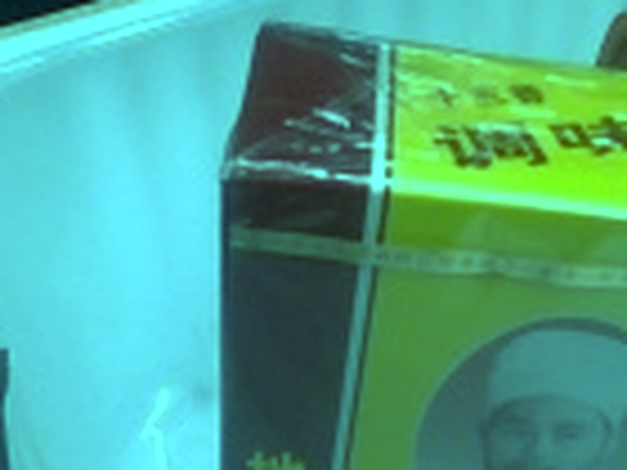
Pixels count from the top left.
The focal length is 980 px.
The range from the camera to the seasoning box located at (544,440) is 0.09 m.
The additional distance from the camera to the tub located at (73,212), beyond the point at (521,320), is 0.11 m.
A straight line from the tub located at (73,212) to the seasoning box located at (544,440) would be 0.12 m long.
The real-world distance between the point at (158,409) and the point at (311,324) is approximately 0.15 m.
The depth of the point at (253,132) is 0.08 m.
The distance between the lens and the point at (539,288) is 0.08 m.
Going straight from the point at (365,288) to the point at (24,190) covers 0.11 m.
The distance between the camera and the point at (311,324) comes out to 0.08 m.
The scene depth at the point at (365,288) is 0.08 m.
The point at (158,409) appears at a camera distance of 0.22 m.
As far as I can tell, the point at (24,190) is 0.17 m from the camera.
